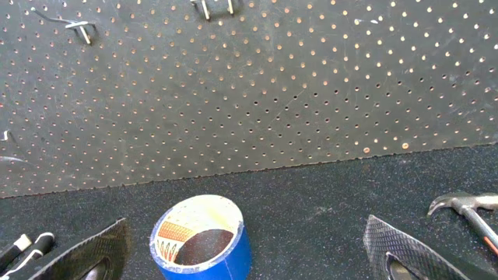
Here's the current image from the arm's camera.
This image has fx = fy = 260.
What horizontal-and-vertical displacement aligns the gripper with the blue tape roll @ x=201, y=241, in inches? Use signs: + is right and down. (-2.1, +6.1)
What about the hammer @ x=463, y=206, within 8 inches of the jaw tips? No
remaining fingertip advance to the blue tape roll @ x=201, y=241, in inches? 4.8
